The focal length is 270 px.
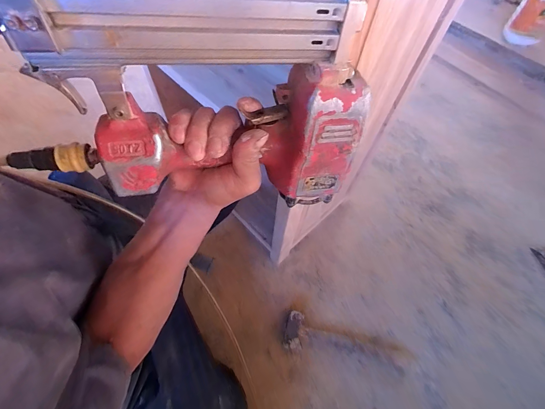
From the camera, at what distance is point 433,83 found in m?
1.285

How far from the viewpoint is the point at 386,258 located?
84.9 centimetres

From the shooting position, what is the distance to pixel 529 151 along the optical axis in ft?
3.559

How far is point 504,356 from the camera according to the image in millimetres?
702

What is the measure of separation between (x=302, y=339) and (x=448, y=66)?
1.445m

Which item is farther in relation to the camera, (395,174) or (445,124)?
(445,124)

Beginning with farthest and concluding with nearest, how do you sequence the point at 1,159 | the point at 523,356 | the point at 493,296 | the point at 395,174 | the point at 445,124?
the point at 445,124 → the point at 395,174 → the point at 493,296 → the point at 523,356 → the point at 1,159

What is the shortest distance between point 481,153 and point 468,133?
0.111 m

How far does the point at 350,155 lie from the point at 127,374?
1.137 ft

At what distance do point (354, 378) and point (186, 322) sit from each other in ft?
1.611

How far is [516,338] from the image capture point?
0.728 metres

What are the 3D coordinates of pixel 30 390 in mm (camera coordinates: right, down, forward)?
(-167, 128, 189)

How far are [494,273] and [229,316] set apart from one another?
0.815 metres

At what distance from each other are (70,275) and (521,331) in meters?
1.029

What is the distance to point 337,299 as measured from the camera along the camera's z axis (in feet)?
2.529

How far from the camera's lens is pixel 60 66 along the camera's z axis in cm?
19.1

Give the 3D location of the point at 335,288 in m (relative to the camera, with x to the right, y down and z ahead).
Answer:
(0.185, 0.245, 0.804)

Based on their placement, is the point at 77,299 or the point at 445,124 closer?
the point at 77,299

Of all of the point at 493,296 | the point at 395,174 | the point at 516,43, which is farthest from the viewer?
the point at 516,43

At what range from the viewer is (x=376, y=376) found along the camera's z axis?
76.0 centimetres

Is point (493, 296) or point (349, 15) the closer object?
point (349, 15)

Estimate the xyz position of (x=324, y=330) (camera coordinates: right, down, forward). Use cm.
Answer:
(13.0, 31.5, 68.5)

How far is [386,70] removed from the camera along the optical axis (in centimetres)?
40.4
